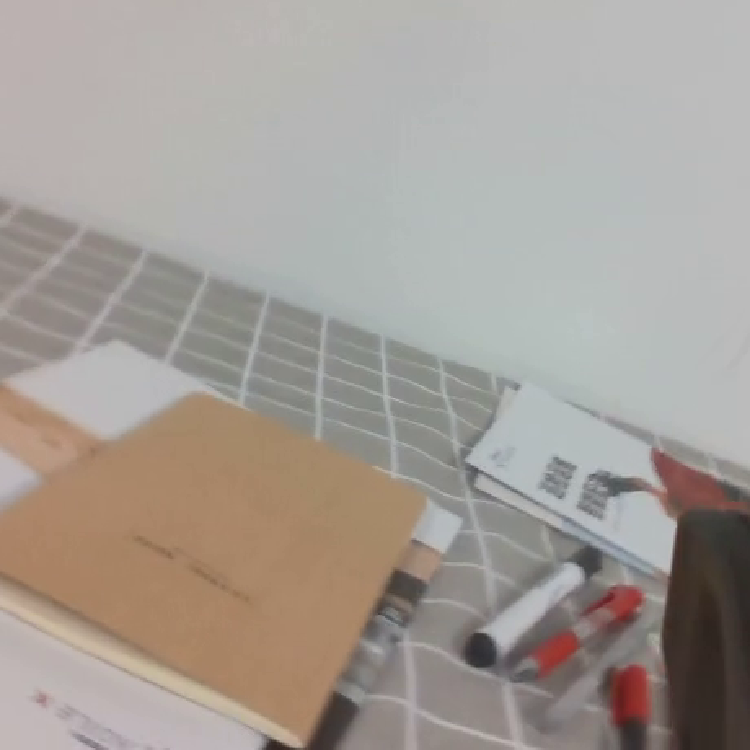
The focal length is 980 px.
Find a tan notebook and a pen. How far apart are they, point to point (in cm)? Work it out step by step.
Tan notebook: pixel (216, 555), depth ≈ 40.4 cm
Pen: pixel (491, 643), depth ≈ 43.8 cm
Difference across the image ≈ 12.5 cm
Depth difference = 43.8 - 40.4 = 3.4 cm
Distance = sqrt(difference across the image^2 + depth difference^2) = sqrt(12.5^2 + 3.4^2) = 13.0 cm
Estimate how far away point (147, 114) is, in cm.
72.2
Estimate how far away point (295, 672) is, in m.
0.362
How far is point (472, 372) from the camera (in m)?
0.788
